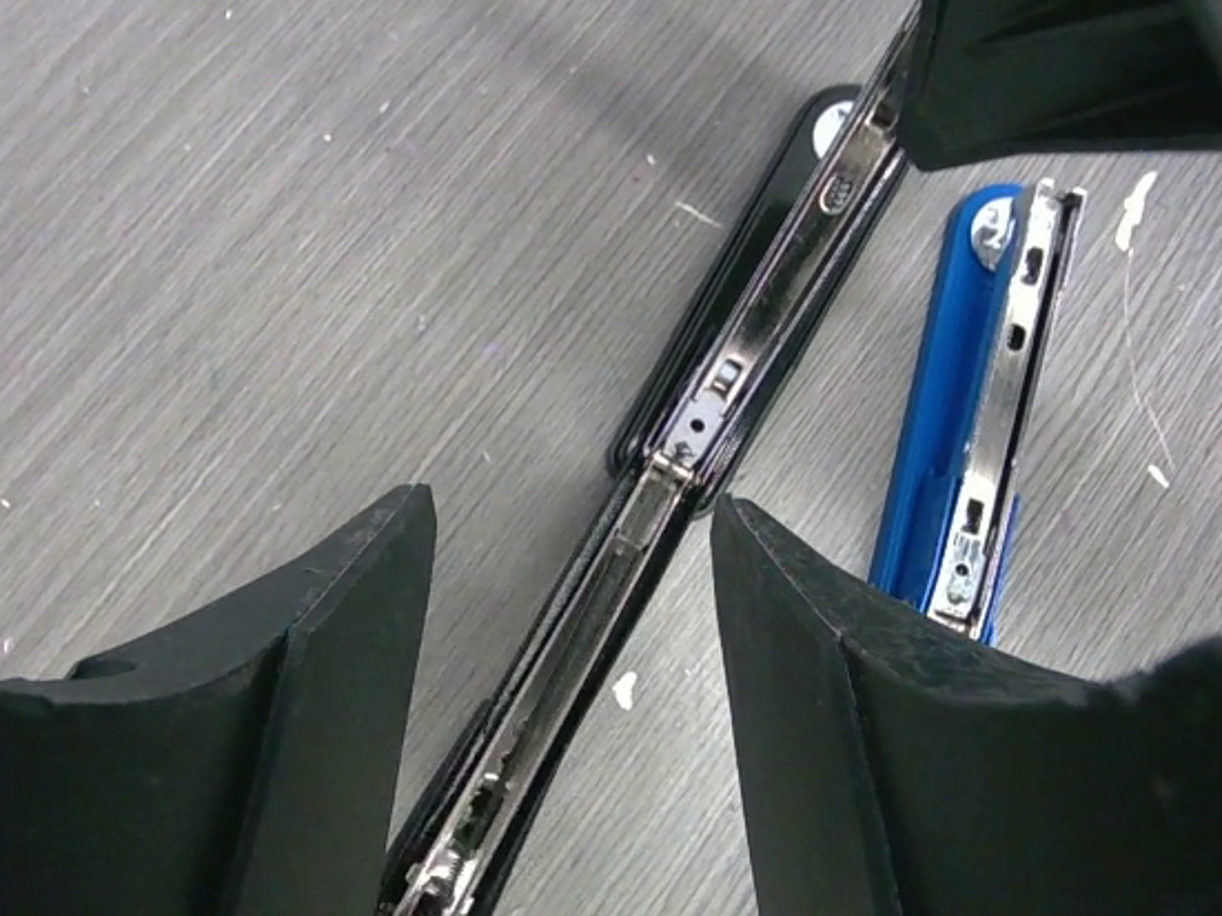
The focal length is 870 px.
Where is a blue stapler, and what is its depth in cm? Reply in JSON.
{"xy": [952, 495], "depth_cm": 24.7}
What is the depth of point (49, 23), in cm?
29.3
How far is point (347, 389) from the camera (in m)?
0.274
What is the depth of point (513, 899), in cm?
24.9
